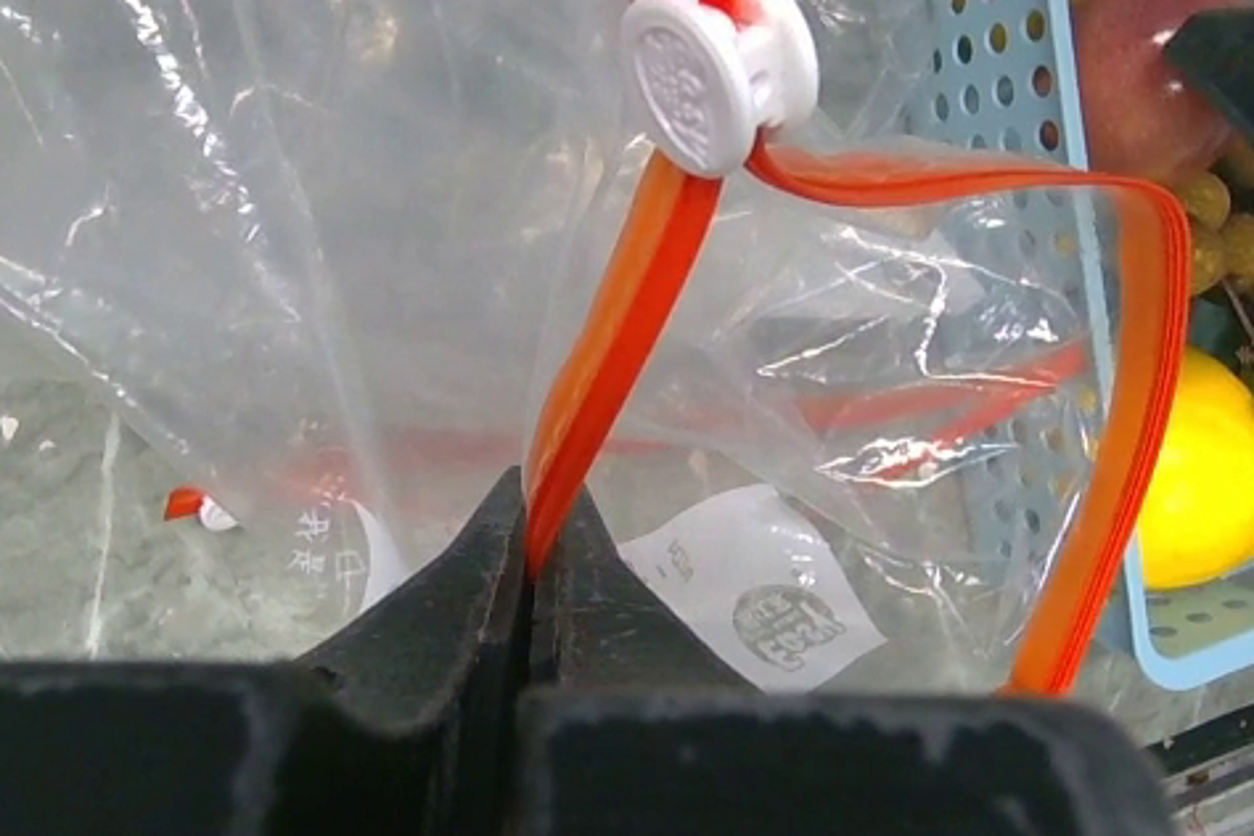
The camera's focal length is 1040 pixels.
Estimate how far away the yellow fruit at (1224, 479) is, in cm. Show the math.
True size ≈ 5.9 cm
Edge pixels: (1195, 583), (1249, 392)
Size in pixels = sqrt((1249 - 1195)^2 + (583 - 392)^2) = 198 px
Depth = focal length * true size / size in pixels = 1040 * 5.9 / 198 = 31.0 cm
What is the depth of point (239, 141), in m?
0.282
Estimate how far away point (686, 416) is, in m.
0.323
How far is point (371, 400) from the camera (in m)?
0.297
